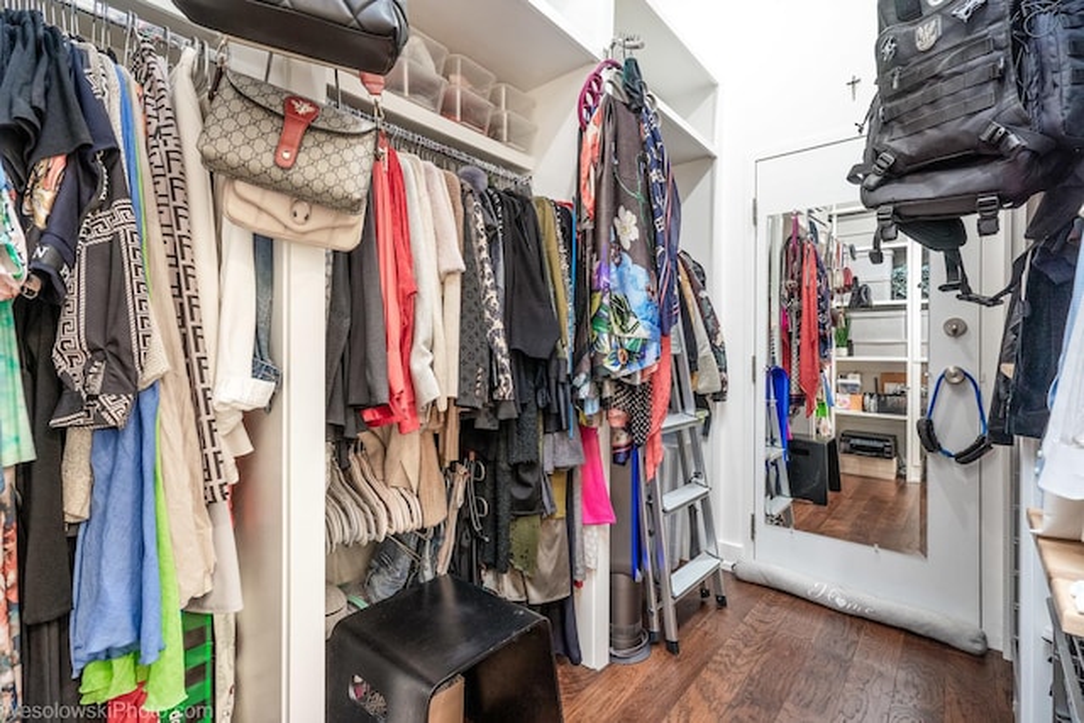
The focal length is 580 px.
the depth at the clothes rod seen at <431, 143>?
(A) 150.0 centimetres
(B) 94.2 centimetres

(A)

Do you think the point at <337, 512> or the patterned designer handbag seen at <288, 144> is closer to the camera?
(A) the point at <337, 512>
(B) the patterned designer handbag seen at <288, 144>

(B)

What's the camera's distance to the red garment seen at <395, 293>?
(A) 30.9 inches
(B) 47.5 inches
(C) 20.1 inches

(B)

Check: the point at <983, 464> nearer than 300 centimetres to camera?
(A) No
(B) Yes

(B)

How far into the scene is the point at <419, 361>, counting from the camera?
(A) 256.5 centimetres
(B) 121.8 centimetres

(B)

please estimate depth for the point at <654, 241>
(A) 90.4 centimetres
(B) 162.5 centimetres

(B)

